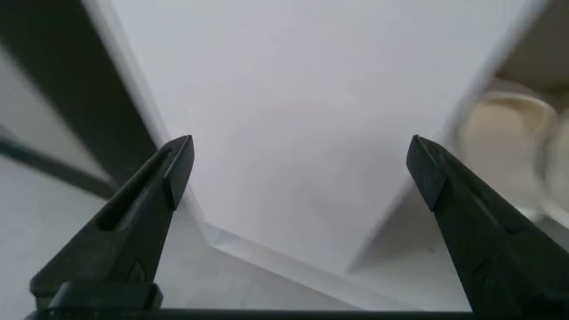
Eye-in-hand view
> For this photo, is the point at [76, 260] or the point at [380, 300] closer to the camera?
The point at [76, 260]
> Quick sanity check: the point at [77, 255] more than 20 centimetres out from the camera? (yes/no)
No
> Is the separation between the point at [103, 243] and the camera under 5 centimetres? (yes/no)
No
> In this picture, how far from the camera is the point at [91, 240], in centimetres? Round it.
7 centimetres
